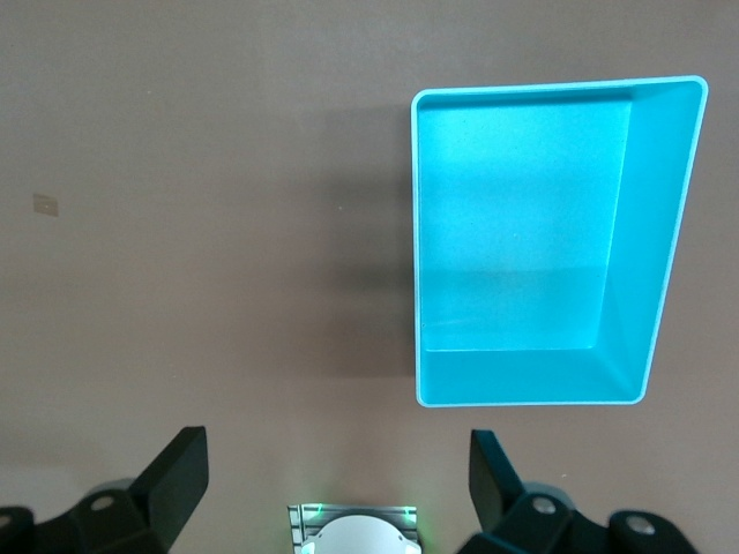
For the tool tip to get to the turquoise bin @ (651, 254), move it 28.9 centimeters right, 5.2 centimeters up and 27.9 centimeters forward.
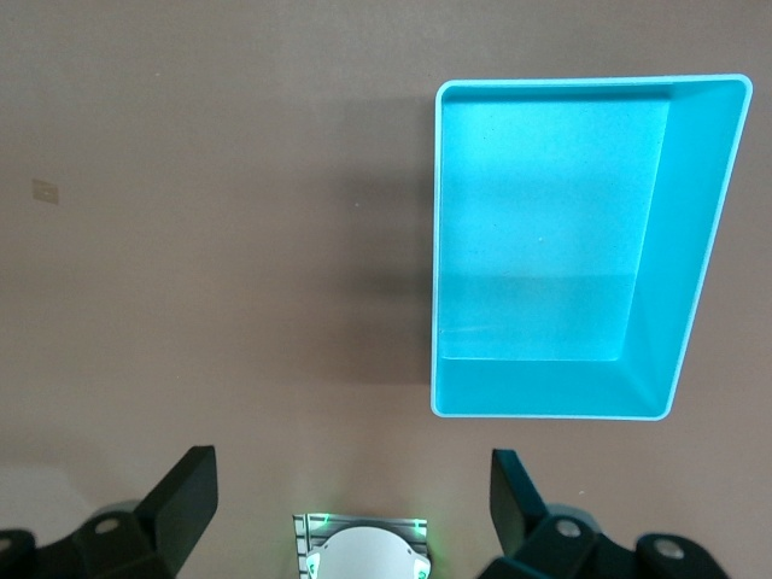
For the tool tip to get to the bin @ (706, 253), move it 29.0 centimeters right, 6.4 centimeters up and 24.7 centimeters forward.
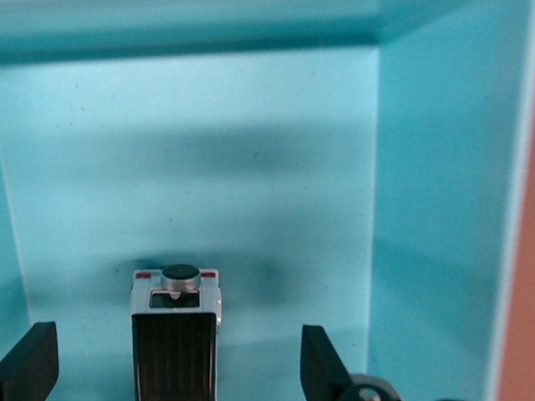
For the tool tip to get to the jeep @ (174, 356), move it 0.7 centimeters left, 3.2 centimeters down and 4.1 centimeters forward.
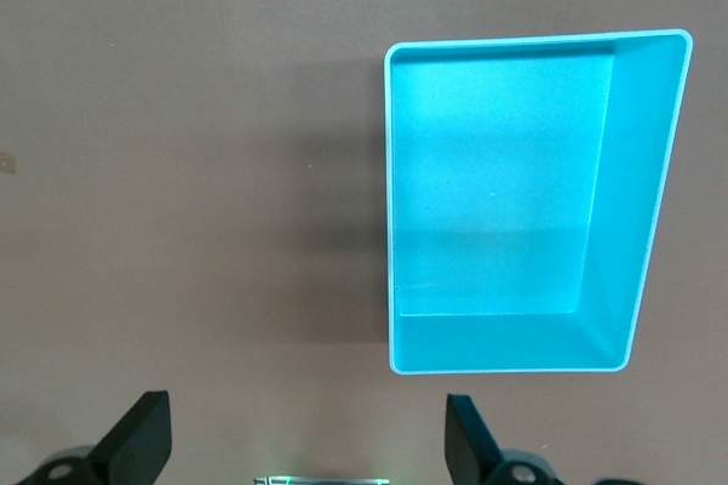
For the tool tip to get to the turquoise bin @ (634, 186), move it 28.9 centimeters right, 7.4 centimeters up and 28.4 centimeters forward.
